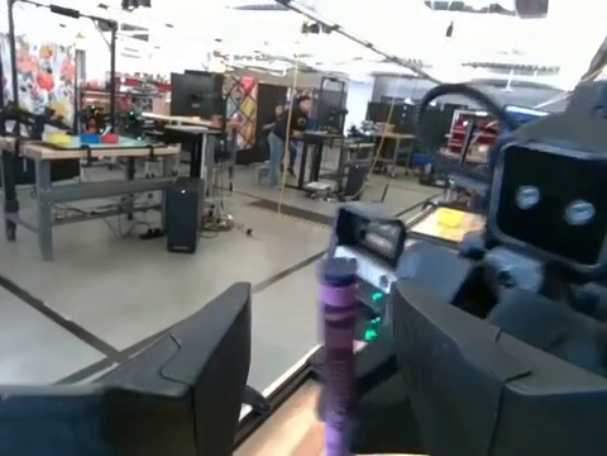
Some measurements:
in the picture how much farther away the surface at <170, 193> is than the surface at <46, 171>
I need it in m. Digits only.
0.59

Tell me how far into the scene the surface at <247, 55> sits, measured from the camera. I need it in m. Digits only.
5.22

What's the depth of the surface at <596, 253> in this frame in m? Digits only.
0.15

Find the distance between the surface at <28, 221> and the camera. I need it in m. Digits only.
3.22

